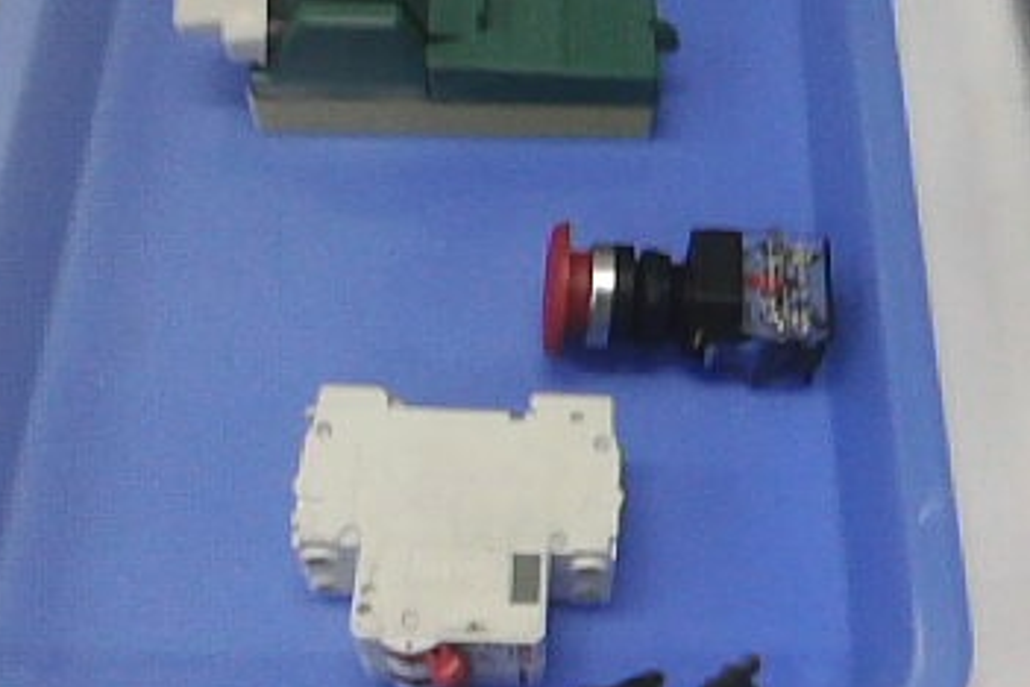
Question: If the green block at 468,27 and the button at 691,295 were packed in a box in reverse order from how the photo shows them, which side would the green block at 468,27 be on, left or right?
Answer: Right

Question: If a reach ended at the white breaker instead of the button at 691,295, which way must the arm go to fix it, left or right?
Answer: Right

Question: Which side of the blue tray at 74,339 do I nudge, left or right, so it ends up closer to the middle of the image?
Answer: Left

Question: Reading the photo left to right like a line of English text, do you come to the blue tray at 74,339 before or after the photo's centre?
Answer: Before

